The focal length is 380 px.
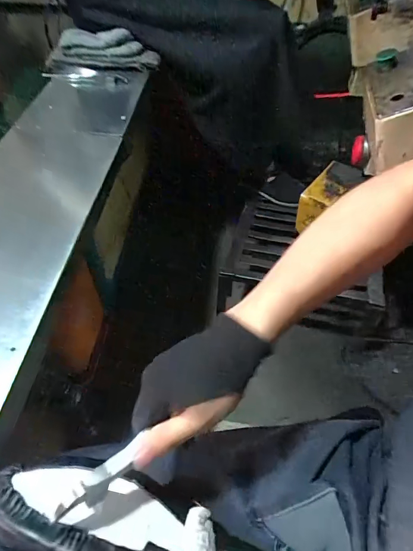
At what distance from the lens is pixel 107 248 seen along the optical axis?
1170 millimetres

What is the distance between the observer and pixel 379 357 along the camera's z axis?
1.187m

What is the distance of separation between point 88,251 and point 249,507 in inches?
36.52

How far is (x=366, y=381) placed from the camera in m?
1.196

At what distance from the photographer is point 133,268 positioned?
1206 millimetres

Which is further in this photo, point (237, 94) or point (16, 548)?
point (237, 94)

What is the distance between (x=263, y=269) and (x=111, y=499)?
2.849 feet

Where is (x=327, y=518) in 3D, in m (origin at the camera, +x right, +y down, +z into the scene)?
(0.110, 0.222, 0.346)

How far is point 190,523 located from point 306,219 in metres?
0.945

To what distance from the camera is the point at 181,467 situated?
0.385m

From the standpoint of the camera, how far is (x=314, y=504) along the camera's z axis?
13.85 inches

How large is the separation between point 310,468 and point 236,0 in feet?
3.062

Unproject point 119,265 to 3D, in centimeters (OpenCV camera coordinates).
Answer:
(-27.1, -3.3, 118.8)

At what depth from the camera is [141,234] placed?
1.165 metres

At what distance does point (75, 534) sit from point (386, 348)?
1.107 meters

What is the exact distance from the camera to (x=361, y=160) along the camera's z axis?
0.911 metres

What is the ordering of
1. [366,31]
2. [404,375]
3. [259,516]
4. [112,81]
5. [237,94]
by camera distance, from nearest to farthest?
[259,516] → [112,81] → [366,31] → [404,375] → [237,94]

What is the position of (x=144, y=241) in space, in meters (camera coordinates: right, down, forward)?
(-0.188, -0.104, 1.157)

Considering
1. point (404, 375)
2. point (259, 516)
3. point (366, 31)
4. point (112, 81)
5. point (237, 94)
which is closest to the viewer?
point (259, 516)

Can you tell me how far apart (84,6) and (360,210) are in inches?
39.23

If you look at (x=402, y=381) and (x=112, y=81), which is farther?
(x=402, y=381)

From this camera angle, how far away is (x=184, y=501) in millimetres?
361

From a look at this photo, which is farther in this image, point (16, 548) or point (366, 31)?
point (366, 31)
